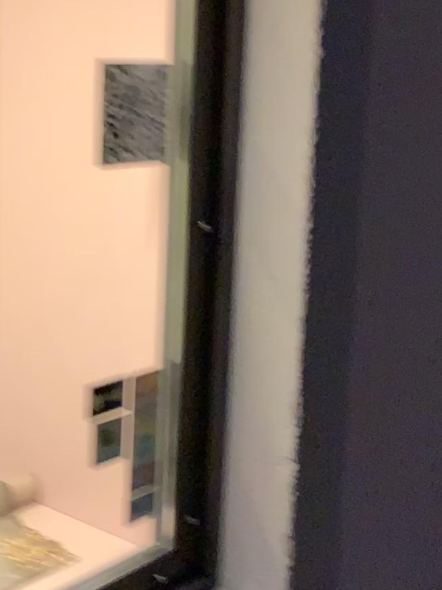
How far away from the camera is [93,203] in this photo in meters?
1.84

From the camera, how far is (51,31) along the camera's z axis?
1.82m

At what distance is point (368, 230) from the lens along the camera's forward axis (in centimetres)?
176

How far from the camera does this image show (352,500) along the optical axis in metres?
1.87

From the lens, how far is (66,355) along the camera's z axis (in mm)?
1909

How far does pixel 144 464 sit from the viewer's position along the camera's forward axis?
74.9 inches

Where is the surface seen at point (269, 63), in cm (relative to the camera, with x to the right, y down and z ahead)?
(7, -35, 163)

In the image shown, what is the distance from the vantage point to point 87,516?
1972 mm

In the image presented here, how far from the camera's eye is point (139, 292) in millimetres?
1849

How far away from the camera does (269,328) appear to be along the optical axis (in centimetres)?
173
